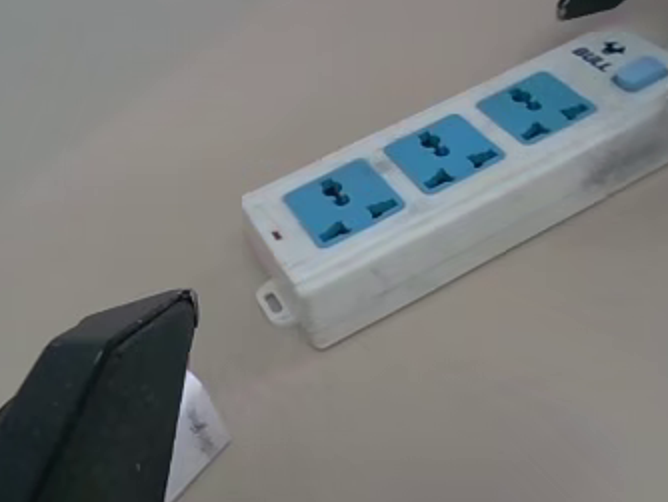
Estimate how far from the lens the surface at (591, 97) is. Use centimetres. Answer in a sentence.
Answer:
Measured from the camera, the surface at (591, 97) is 28.7 cm away.
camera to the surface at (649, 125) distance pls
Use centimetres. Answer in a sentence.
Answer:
In camera coordinates, the surface at (649, 125) has a depth of 27.8 cm.
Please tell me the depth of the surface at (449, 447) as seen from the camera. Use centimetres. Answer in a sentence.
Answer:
From the viewpoint of this photo, the surface at (449, 447) is 23.2 cm away.
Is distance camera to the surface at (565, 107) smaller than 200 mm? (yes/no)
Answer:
no
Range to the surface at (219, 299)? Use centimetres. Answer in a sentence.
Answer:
In camera coordinates, the surface at (219, 299) has a depth of 28.9 cm.
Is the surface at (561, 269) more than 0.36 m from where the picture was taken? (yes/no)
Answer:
no
